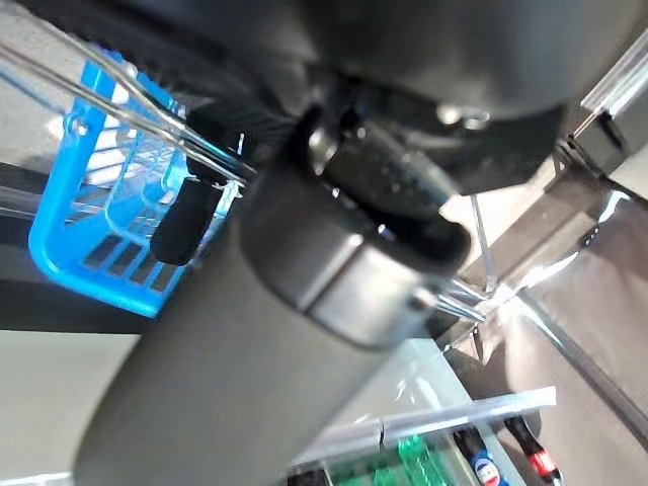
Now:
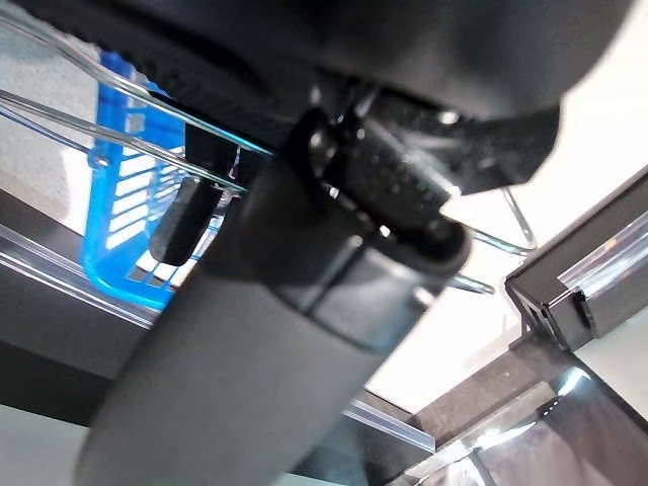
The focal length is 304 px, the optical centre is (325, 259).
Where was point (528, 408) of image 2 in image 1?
[568, 241]
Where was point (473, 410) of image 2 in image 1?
[514, 256]
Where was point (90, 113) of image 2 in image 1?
hidden
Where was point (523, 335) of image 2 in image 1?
[557, 175]
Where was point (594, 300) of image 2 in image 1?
[622, 116]
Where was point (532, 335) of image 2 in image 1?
[566, 172]
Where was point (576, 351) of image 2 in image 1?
[611, 175]
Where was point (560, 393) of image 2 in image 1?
[600, 220]
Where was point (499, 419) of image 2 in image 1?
[541, 257]
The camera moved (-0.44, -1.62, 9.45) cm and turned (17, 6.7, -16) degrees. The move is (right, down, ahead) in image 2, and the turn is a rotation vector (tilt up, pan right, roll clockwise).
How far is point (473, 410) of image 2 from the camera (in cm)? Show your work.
Same point in image 1: (514, 256)
Lens distortion: small
Without the rotation = (514, 256) rotated by (-17, -6.7, 16) degrees = (460, 394)
Parallax in y = 394 - 410 = -16 px
Pixels from centre = 394 - 259 = 135 px
Depth = (focal length * move down - pixels from centre * move ahead) / parallax = (304 * (-1.62) - 135 * 9.45) / (-16) = (-492.48 - 1275.75) / (-16) = -1768.23 / (-16) = 110.5 cm
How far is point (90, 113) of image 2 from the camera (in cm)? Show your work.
Same point in image 1: hidden, so can't triangulate
Depth by eye ≈ 46.4 cm
